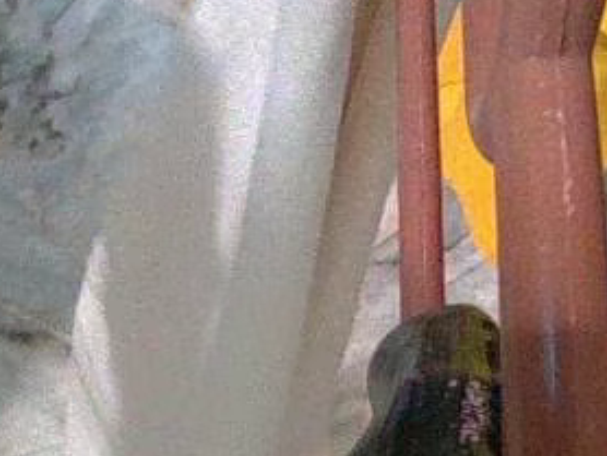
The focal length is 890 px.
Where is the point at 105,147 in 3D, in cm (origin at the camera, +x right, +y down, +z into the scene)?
(-21.7, -8.8, 104.5)

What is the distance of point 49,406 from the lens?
2.764ft

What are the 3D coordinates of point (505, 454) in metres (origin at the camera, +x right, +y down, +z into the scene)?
(0.015, 0.017, 0.063)

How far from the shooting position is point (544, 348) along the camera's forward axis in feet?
0.21

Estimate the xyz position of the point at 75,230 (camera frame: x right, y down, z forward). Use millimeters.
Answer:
(-234, 5, 968)

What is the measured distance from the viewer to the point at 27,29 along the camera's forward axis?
1146mm

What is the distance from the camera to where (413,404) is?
2.63 inches

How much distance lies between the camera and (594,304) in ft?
0.21

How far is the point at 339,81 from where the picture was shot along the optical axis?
16.3 cm

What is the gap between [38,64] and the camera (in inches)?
43.79

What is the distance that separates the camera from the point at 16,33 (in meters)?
1.14

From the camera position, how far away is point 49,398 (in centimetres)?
84.9
